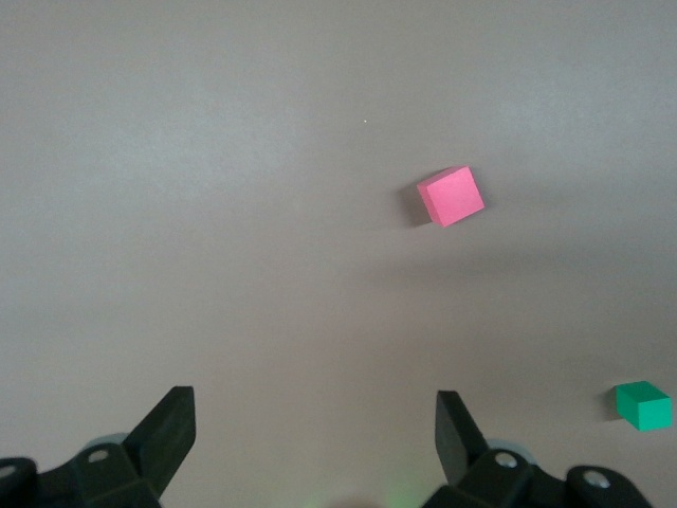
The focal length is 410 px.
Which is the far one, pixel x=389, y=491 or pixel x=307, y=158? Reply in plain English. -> Between pixel x=389, y=491 and pixel x=307, y=158, the one lying at greater depth is pixel x=389, y=491.
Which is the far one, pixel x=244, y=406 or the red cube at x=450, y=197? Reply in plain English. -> Between pixel x=244, y=406 and the red cube at x=450, y=197, the one lying at greater depth is pixel x=244, y=406.
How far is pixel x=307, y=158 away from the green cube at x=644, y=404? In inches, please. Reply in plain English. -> The distance separating pixel x=307, y=158 and the green cube at x=644, y=404 is roughly 24.2 inches.
